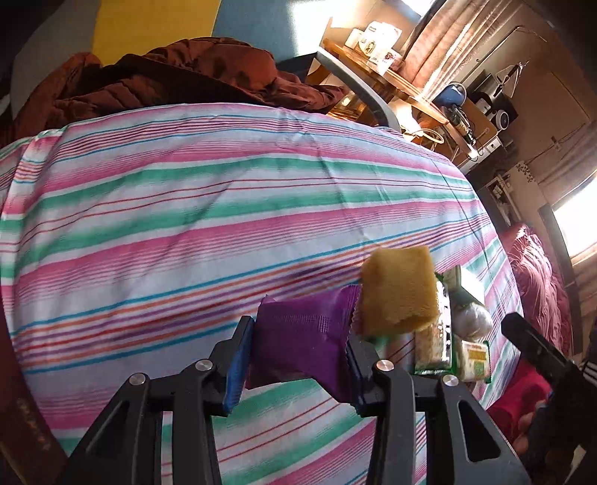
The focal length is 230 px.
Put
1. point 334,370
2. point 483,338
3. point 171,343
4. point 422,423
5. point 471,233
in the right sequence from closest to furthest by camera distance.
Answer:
point 334,370 → point 171,343 → point 422,423 → point 483,338 → point 471,233

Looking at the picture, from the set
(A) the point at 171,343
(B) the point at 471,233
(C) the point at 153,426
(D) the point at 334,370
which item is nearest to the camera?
(C) the point at 153,426

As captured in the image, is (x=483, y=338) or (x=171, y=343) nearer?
(x=171, y=343)

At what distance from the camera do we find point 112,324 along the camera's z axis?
102 millimetres

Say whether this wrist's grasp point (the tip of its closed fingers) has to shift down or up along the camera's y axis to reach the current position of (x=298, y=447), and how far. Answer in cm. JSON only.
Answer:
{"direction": "down", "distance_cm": 8.7}

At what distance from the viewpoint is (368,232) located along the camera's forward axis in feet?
0.698

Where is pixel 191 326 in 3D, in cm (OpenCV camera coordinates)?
(-6.1, 3.9, 12.5)

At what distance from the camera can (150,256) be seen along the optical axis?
0.130 metres

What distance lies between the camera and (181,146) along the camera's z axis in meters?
0.172

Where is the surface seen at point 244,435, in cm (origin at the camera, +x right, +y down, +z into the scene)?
(-2.9, 10.6, 10.7)

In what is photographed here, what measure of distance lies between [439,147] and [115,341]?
2.188 meters

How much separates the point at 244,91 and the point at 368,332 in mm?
335

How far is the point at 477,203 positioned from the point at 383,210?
42.8 centimetres

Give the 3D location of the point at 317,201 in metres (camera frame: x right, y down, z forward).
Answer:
(0.022, -0.055, 0.206)

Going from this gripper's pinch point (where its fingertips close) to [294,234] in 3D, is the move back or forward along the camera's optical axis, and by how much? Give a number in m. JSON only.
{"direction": "forward", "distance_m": 0.050}

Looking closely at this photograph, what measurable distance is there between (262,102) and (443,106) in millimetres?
1686

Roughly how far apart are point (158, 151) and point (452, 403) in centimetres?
24.8

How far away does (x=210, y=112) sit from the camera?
0.203 m

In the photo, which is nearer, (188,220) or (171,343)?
(171,343)

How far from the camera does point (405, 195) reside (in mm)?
278

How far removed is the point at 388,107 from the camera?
19.05 inches

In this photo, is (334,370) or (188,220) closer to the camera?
(334,370)

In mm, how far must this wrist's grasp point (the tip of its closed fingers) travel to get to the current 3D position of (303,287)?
39

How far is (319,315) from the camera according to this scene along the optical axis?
9.7cm

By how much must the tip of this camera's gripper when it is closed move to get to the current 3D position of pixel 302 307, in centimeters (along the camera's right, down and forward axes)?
(0.4, -1.4, -2.9)

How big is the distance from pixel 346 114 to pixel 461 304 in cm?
133.9

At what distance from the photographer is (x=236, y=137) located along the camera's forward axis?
0.199 meters
